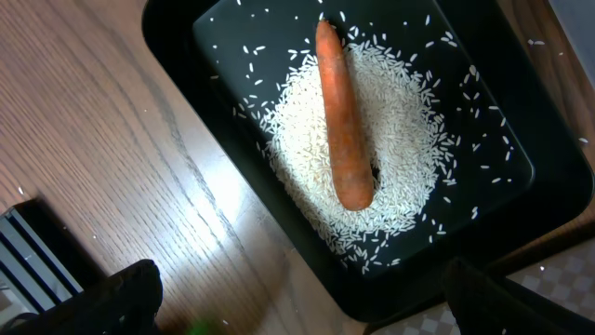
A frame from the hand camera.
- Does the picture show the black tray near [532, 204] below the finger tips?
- No
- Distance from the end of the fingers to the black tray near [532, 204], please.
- About 214 millimetres
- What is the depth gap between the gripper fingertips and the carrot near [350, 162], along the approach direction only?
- About 120 millimetres
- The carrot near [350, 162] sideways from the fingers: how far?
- Right: 35 millimetres
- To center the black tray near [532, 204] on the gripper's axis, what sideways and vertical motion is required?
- Right: 173 millimetres / down: 49 millimetres
